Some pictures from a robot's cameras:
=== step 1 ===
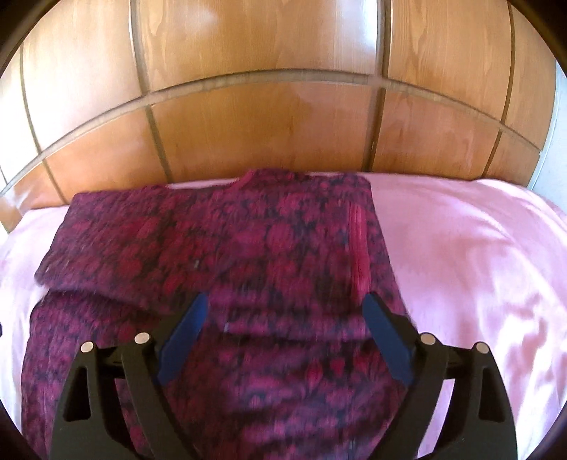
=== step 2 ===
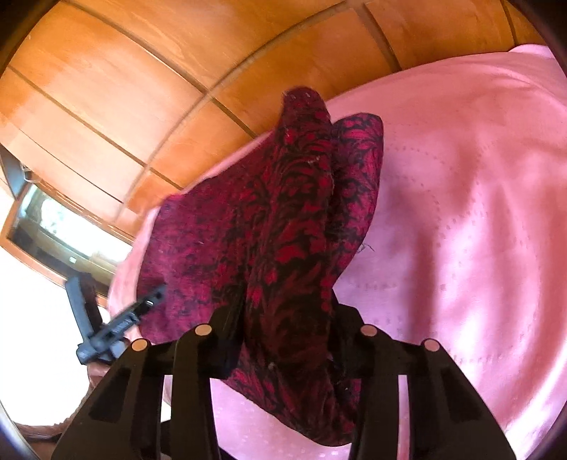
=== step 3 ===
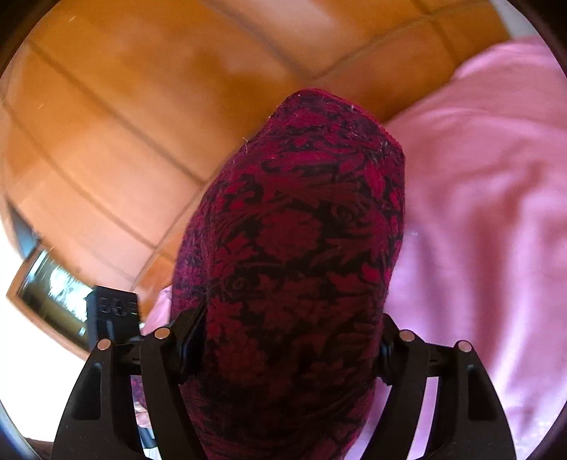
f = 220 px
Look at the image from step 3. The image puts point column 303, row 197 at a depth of 8.5cm.
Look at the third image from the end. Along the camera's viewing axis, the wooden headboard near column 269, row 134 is 32.2cm out.
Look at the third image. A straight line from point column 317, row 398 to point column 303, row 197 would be 7.8cm long.
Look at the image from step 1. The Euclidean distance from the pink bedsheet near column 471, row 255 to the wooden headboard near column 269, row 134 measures 34.2cm.
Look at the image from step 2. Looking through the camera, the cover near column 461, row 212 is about 14.7cm away.
